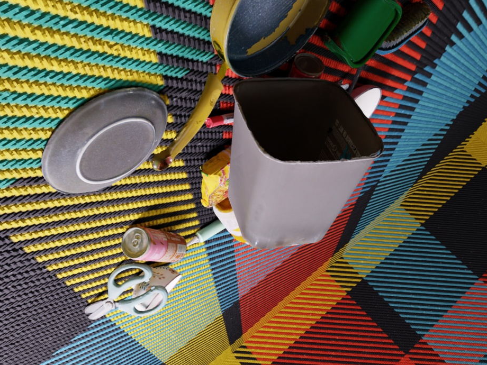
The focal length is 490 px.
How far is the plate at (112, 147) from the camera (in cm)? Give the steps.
Opposite edges: (45, 180), (163, 101)
Real size ≈ 18.2 cm
Size in the image = √((163 − 45)² + (180 − 101)²) = 142 px
Depth = focal length × real size ÷ size in the image = 490 × 18.2 ÷ 142 = 62.8 cm
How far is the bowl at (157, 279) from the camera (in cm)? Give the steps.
Opposite edges: (172, 267), (135, 308)
Real size ≈ 11.2 cm
Size in the image = √((172 − 135)² + (308 − 267)²) = 55 px
Depth = focal length × real size ÷ size in the image = 490 × 11.2 ÷ 55 = 99.8 cm
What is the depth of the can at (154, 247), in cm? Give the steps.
Opposite edges: (121, 242), (186, 247)
Real size ≈ 11.9 cm
Size in the image = √((186 − 121)² + (247 − 242)²) = 65 px
Depth = focal length × real size ÷ size in the image = 490 × 11.9 ÷ 65 = 89.7 cm
